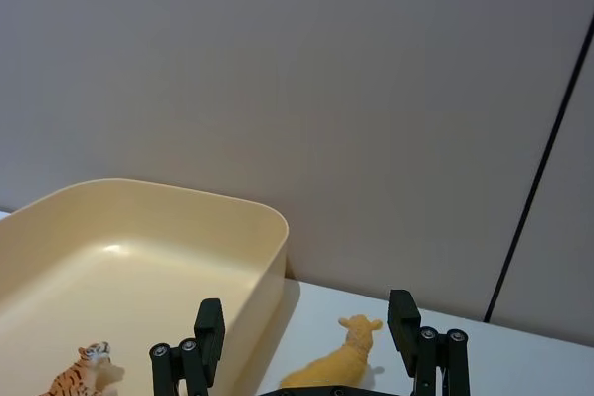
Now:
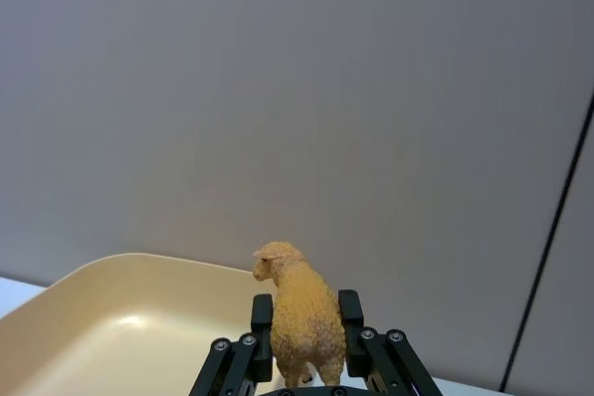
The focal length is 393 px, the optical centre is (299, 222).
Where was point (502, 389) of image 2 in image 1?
[487, 320]
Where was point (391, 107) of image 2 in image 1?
[383, 13]
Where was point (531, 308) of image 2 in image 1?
[520, 236]
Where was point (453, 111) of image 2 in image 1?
[449, 16]
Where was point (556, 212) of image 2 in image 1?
[553, 131]
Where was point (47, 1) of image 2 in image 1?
out of view
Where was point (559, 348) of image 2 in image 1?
[545, 278]
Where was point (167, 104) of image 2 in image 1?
[144, 13]
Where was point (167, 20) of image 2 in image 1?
out of view
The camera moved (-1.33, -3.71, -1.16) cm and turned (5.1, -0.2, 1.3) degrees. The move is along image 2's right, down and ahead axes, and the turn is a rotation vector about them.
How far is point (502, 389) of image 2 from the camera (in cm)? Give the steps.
Match in image 1: (487, 320)
Lens distortion: small
With the camera's turn undone = (487, 320) rotated by (-5.1, 0.2, -1.3) degrees = (496, 354)
Disparity in y = 354 − 389 = -35 px
Pixels from centre = 354 − 222 = 132 px
Depth = (focal length × move down − pixels from centre × move ahead) ÷ disparity = (393 × (-3.71) − 132 × (-1.16)) ÷ (-35) = (-1458.03 − (-153.12)) ÷ (-35) = -1304.91 ÷ (-35) = 37.3 cm
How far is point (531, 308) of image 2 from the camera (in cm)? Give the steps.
Match in image 1: (520, 236)
Lens distortion: small
With the camera's turn undone = (520, 236) rotated by (-5.1, 0.2, -1.3) degrees = (524, 266)
Disparity in y = 266 − 308 = -42 px
Pixels from centre = 266 − 222 = 44 px
Depth = (focal length × move down − pixels from centre × move ahead) ÷ disparity = (393 × (-3.71) − 44 × (-1.16)) ÷ (-42) = (-1458.03 − (-51.04)) ÷ (-42) = -1406.99 ÷ (-42) = 33.5 cm
